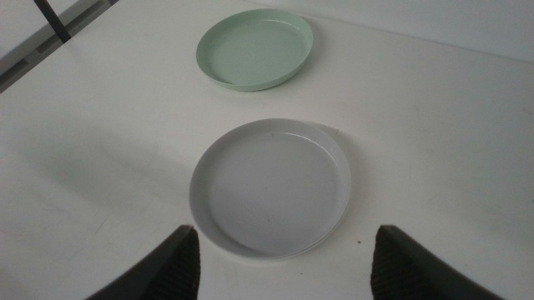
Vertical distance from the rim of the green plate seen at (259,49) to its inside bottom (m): 0.020
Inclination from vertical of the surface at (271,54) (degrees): 89
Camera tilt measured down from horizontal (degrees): 51
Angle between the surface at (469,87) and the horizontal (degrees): 0
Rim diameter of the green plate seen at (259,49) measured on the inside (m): 0.186
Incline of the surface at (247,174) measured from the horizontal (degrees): 2
